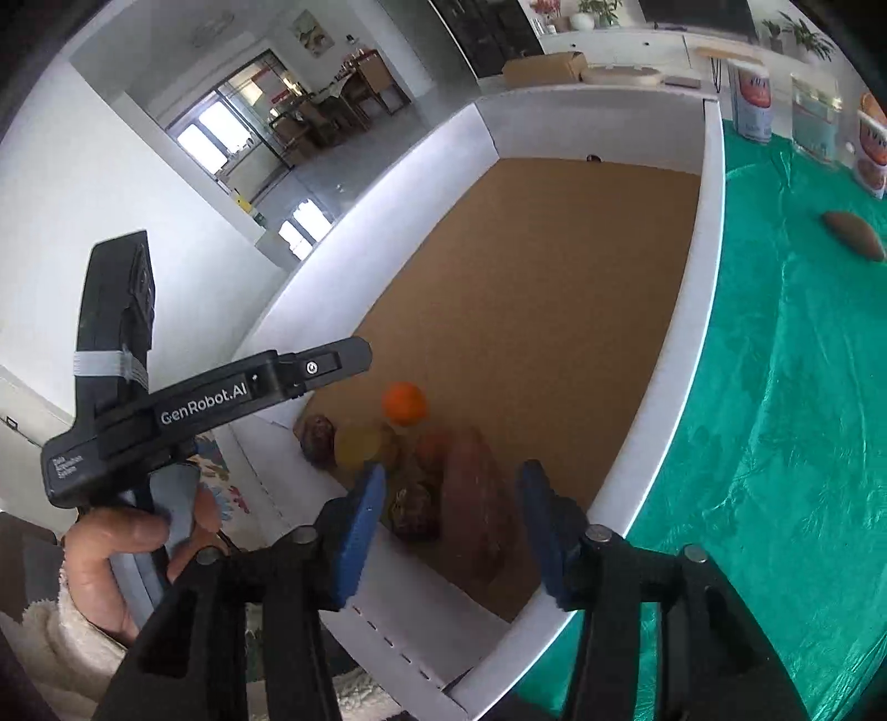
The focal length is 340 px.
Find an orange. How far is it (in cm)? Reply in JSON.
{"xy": [404, 404], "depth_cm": 24.4}
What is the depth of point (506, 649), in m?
0.078
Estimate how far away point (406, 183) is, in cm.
33.7
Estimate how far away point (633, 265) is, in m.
0.228
